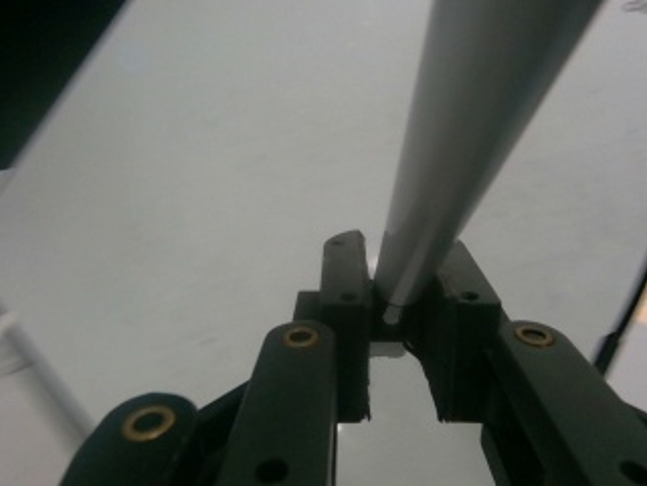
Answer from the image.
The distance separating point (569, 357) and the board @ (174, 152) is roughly 246 millimeters.
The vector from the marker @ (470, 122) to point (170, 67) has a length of 301 millimeters.
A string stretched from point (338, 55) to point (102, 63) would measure 216 millimeters.
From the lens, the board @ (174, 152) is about 265 millimeters away.
